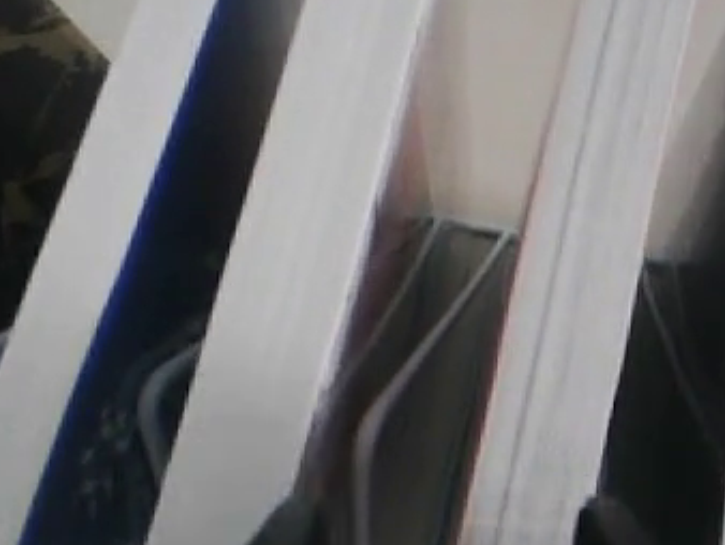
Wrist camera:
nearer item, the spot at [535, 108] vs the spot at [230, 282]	the spot at [230, 282]
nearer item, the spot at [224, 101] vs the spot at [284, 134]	the spot at [284, 134]
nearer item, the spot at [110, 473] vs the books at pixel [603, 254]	the books at pixel [603, 254]
